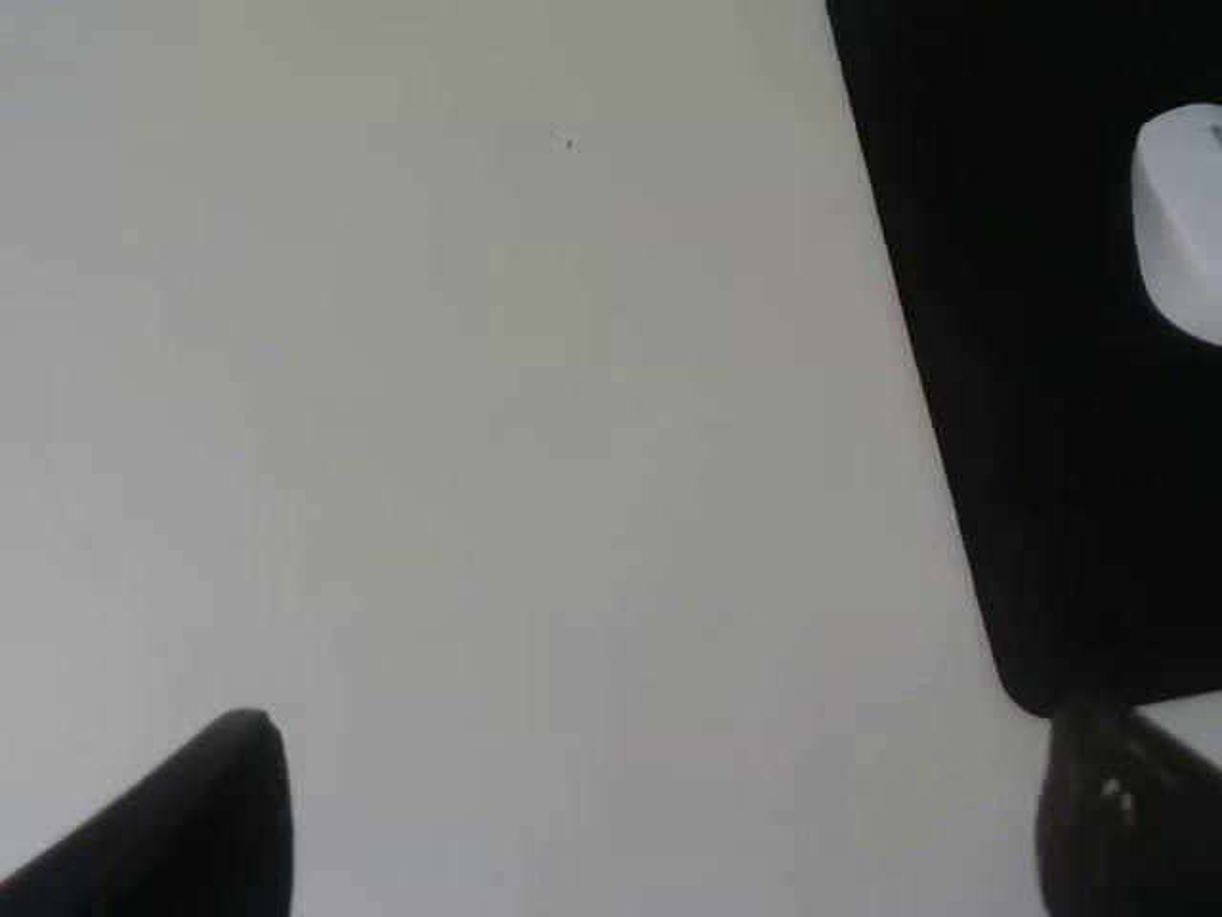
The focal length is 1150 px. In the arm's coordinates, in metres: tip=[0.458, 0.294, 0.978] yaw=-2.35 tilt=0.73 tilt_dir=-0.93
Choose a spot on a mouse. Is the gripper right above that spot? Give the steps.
Mouse: pixel (1184, 211)
Where the gripper would land: (523, 813)
Offset right in the picture ≈ 0.225 m
Offset up in the picture ≈ 0.202 m
Picture right, in the arm's axes = (cos(yaw), sin(yaw)) = (cos(-2.35), sin(-2.35)) = (-0.703, -0.711)
Picture up, in the arm's axes = (-sin(yaw), cos(yaw)) = (0.711, -0.703)
Move = offset right × picture right + offset up × picture up = 0.225 × (-0.703, -0.711) + 0.202 × (0.711, -0.703) = (-0.015, -0.302) m
Target = tip + move = (0.458, 0.294) + (-0.015, -0.302) = (0.443, -0.008) m
Distance to move = √((-0.015)² + (-0.302)²) = 0.302 m
Lined up (within 0.02 m)? 0.302 ≥ 0.02, so no
